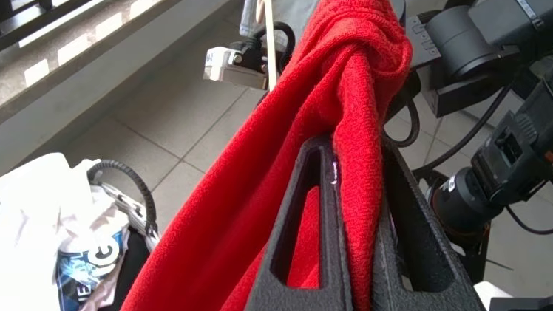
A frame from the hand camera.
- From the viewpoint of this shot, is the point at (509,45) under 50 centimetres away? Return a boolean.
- True
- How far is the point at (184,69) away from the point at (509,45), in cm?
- They're about 124.0 centimetres apart.
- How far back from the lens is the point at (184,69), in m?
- The depth is 1.494 metres.
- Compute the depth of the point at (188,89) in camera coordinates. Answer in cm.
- Somewhere near 145.3 centimetres.
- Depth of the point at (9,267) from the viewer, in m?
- It's 0.703 metres away.
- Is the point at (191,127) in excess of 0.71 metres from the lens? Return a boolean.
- True
